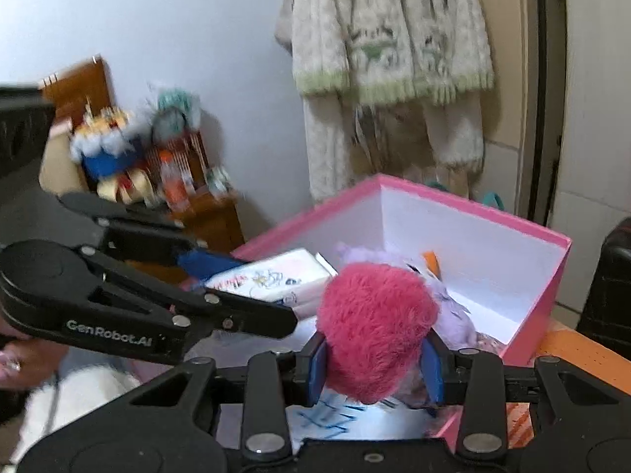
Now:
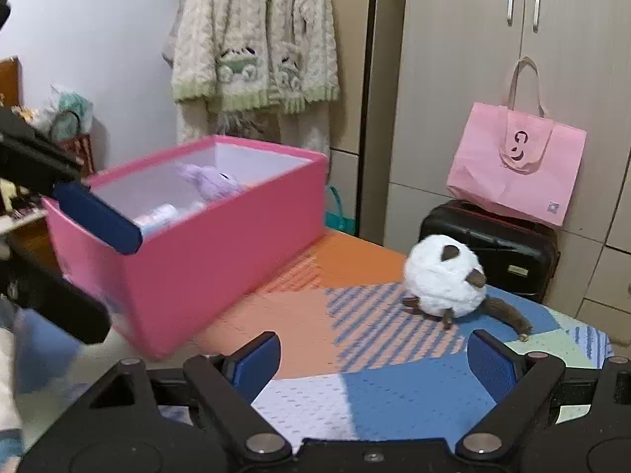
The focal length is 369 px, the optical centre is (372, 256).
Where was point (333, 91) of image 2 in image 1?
[488, 78]
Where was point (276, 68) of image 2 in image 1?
[419, 52]
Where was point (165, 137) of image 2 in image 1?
[288, 126]
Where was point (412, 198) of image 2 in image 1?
[582, 208]
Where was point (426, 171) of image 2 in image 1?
[601, 179]
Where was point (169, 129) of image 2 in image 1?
[293, 121]
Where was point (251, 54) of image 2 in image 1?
[389, 36]
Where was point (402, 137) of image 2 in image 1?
[573, 136]
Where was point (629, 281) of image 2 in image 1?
out of view
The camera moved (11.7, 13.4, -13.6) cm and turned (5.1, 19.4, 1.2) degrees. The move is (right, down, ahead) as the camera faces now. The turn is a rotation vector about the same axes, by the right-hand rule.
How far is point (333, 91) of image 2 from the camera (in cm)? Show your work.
Same point in image 1: (488, 78)
Lens distortion: too large to triangulate
Depth by eye: about 112.9 cm
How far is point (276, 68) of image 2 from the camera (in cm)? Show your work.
Same point in image 1: (419, 52)
Lens distortion: too large to triangulate
Depth by eye: about 101.0 cm
